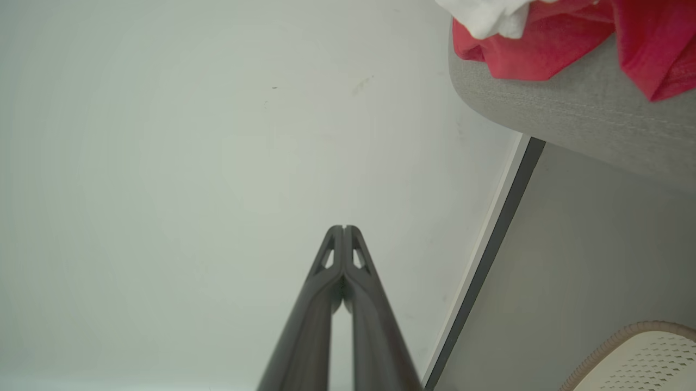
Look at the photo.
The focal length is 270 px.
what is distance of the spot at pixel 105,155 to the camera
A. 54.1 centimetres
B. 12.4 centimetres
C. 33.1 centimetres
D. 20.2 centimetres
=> A
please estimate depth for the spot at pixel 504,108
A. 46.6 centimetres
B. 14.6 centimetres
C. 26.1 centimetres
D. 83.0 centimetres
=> C
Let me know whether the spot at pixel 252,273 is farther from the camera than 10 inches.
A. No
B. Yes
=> B
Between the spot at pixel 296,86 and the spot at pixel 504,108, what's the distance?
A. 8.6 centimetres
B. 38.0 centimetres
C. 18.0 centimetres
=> B
